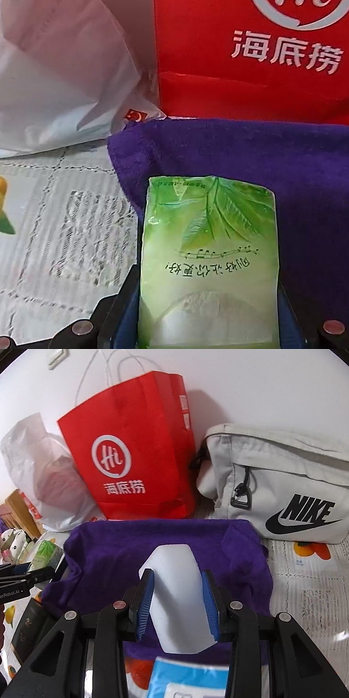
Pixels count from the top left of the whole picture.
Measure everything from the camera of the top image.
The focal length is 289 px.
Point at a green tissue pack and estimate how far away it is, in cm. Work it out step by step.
Position in the image: (207, 272)
Opposite edges: (141, 272), (278, 272)
Size in the image = 278 − 141 = 137 px
Physical size ≈ 5.1 cm
Distance = focal length × physical size / size in the image = 289 × 5.1 / 137 = 10.8 cm
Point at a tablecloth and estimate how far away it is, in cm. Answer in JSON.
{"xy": [1, 248], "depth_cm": 19.0}
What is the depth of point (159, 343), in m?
0.09
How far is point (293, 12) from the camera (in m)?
0.18
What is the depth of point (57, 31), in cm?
15.1
